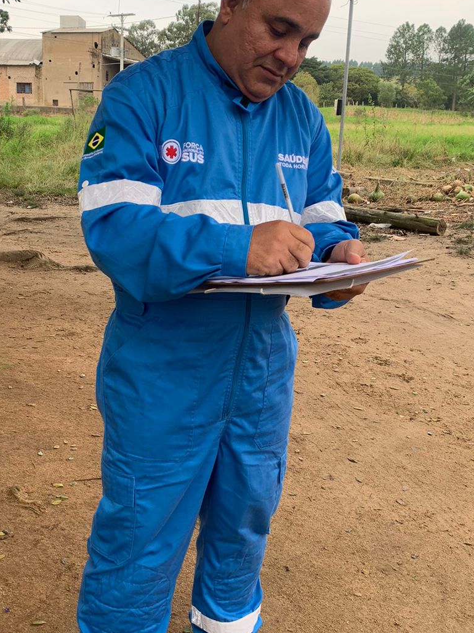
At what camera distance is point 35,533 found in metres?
2.68

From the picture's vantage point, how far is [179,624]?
2.34 meters

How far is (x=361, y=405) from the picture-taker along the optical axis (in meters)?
4.18

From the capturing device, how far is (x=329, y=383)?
4.48m

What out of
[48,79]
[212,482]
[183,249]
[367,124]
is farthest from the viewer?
[48,79]

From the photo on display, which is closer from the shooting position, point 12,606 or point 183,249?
point 183,249

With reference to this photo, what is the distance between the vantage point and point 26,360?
14.6ft

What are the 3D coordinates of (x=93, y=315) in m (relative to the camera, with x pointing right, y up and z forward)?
(-1.18, 0.01, 5.50)

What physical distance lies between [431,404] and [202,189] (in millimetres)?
3088

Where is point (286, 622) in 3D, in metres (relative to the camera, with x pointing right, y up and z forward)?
(0.17, -1.05, 2.37)

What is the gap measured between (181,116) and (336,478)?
2.24 m

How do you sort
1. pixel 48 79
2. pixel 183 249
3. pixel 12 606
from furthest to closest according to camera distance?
pixel 48 79
pixel 12 606
pixel 183 249

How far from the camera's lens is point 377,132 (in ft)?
71.4

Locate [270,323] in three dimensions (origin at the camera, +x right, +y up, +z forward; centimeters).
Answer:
(8, -2, 172)

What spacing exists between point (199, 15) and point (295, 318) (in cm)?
284

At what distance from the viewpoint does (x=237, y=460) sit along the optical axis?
1738 millimetres

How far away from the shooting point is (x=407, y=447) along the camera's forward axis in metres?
3.71

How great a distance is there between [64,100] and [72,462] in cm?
4631

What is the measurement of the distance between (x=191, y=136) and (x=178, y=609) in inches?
66.4

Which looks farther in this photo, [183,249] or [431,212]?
[431,212]

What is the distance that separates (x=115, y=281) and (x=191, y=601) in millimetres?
1121

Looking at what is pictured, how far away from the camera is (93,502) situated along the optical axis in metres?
2.93

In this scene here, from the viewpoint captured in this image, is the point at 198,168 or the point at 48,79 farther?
the point at 48,79
